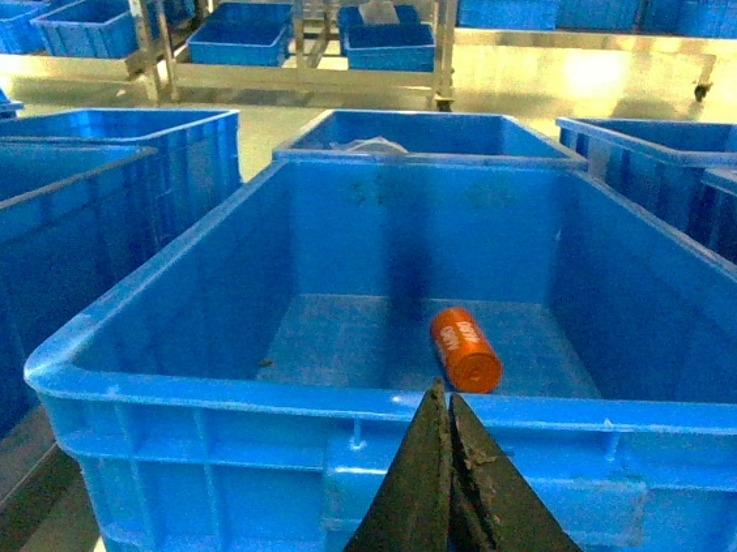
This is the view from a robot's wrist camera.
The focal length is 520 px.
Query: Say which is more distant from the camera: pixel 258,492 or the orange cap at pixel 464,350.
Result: The orange cap at pixel 464,350
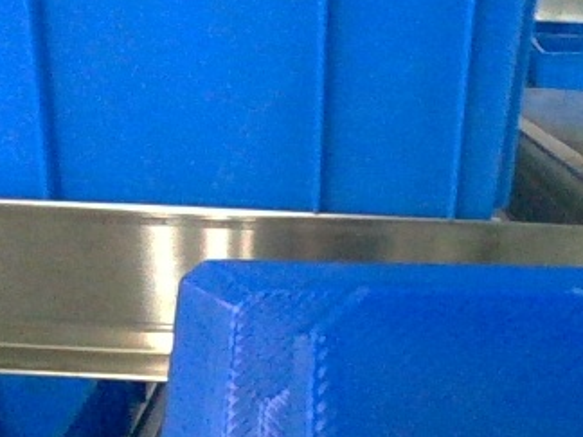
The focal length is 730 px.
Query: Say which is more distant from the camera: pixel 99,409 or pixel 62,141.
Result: Pixel 99,409
